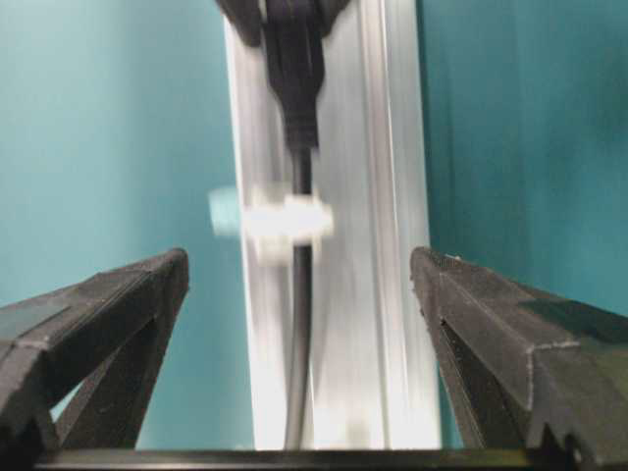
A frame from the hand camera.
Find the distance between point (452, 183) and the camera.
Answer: 23.3 cm
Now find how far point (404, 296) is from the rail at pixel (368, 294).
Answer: 1.2 cm
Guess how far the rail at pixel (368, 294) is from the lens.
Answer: 20.8 cm
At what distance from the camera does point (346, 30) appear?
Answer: 20.8 cm
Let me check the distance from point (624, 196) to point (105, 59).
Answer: 19.6 cm
